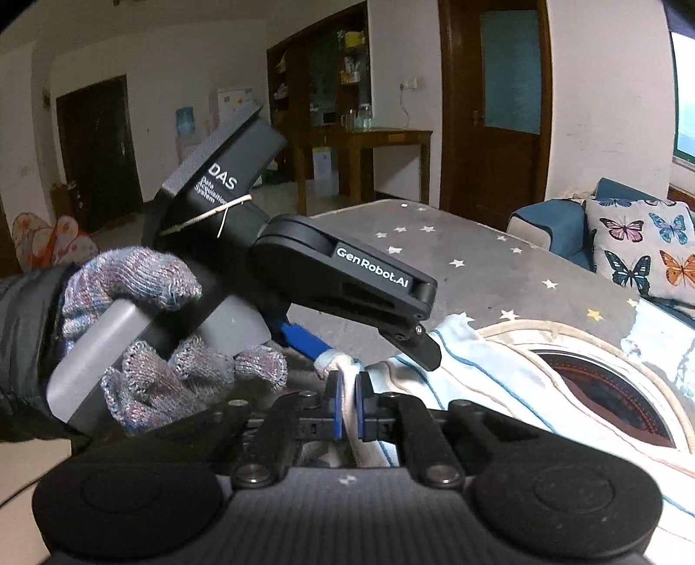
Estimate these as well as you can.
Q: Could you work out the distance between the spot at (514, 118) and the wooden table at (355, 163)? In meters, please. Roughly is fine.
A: About 1.24m apart.
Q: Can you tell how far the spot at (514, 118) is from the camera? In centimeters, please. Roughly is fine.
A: About 184cm from the camera.
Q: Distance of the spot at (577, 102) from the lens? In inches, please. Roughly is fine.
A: That's 48in.
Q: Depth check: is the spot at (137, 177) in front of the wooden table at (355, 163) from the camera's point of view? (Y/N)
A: N
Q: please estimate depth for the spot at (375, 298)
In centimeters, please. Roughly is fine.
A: Its depth is about 15cm.
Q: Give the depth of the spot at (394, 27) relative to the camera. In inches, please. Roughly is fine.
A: 76in from the camera.
